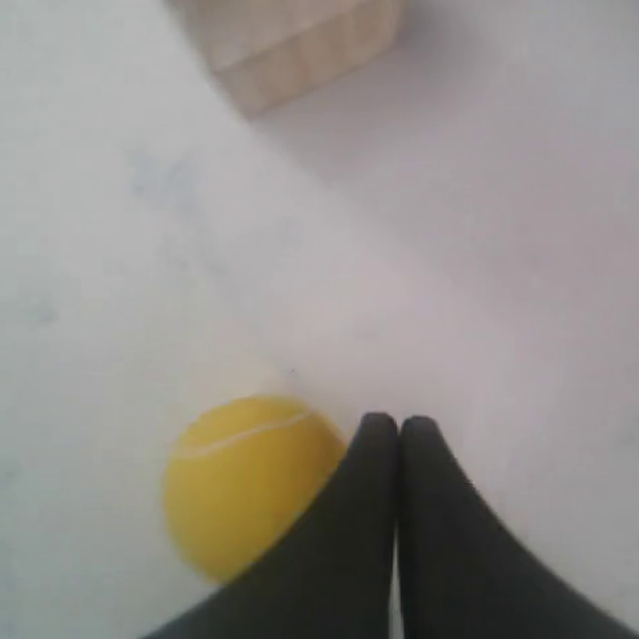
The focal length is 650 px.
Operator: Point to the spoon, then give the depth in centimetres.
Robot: spoon not found
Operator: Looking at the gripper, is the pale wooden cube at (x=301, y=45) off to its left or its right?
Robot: left
